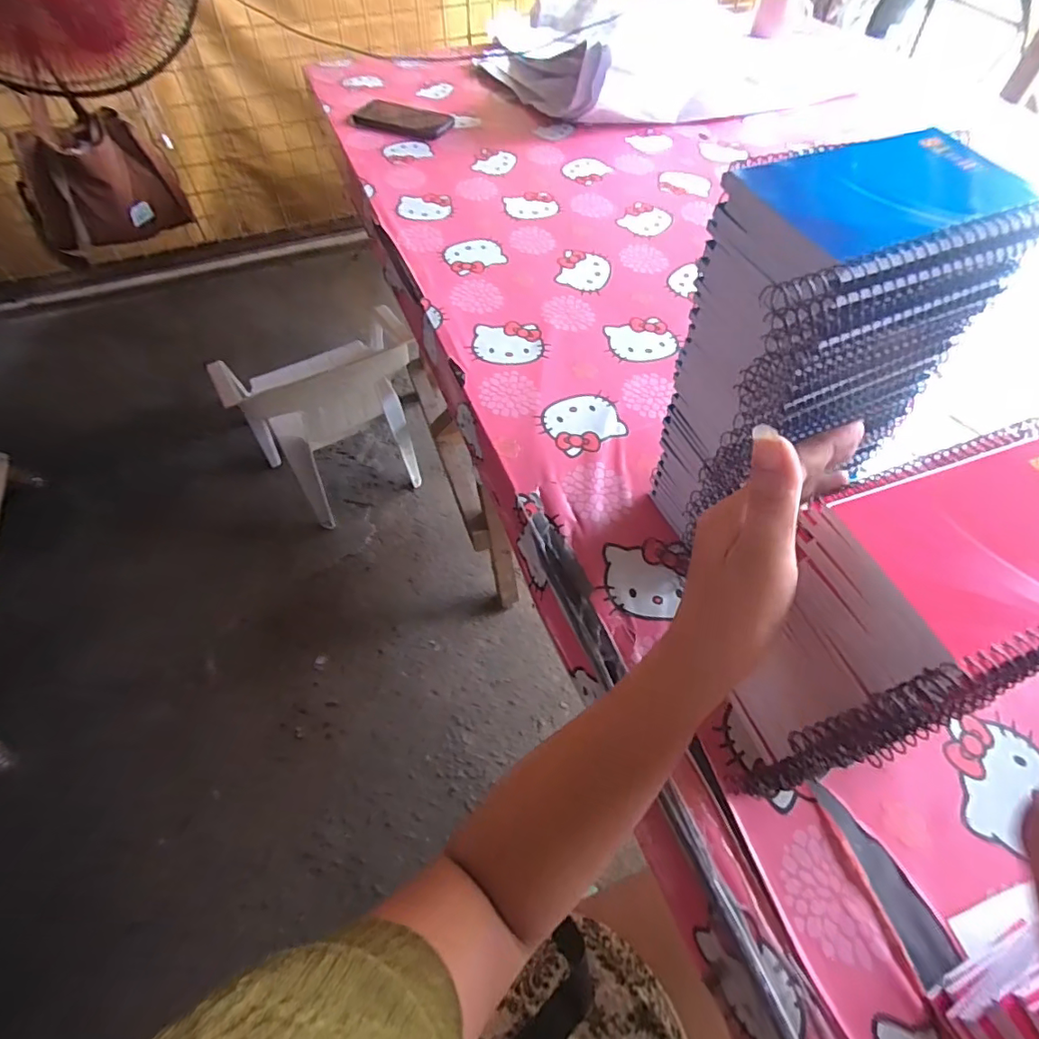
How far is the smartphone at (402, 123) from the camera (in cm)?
92.5
